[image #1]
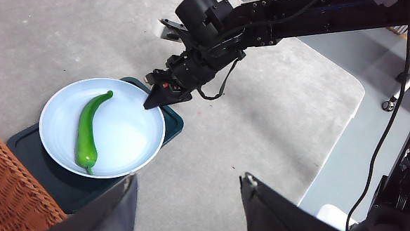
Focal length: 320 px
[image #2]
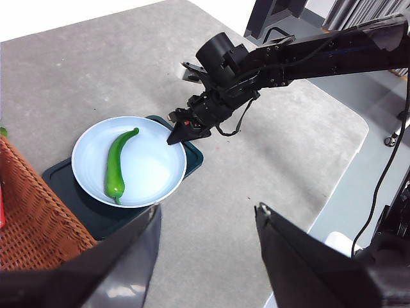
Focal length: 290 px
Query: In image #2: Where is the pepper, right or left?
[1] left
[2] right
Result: [1]
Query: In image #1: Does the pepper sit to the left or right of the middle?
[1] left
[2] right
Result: [1]
